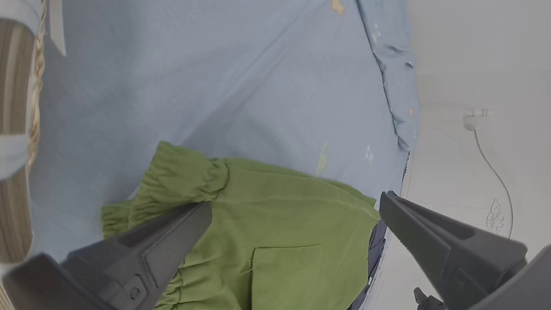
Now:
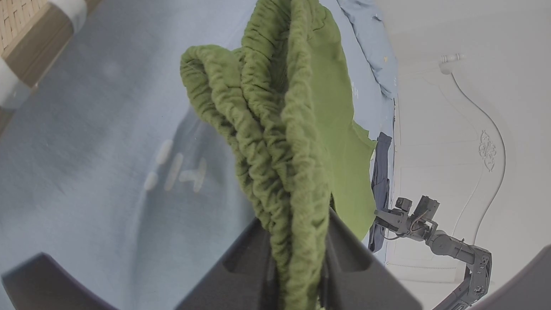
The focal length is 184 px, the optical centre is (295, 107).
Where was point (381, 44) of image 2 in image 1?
[408, 95]
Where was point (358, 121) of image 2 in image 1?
[365, 189]
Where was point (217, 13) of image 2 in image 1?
[178, 94]
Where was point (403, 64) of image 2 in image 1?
[425, 110]
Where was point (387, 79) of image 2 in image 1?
[407, 132]
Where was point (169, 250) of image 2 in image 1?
out of view
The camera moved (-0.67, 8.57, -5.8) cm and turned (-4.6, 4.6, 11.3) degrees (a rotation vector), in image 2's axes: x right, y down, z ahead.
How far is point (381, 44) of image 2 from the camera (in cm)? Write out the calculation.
In image 1: (408, 95)
Lens distortion: too large to triangulate
Depth ≈ 66.5 cm
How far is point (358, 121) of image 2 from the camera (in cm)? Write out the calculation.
In image 1: (365, 189)
Lens distortion: too large to triangulate
Depth ≈ 46.0 cm
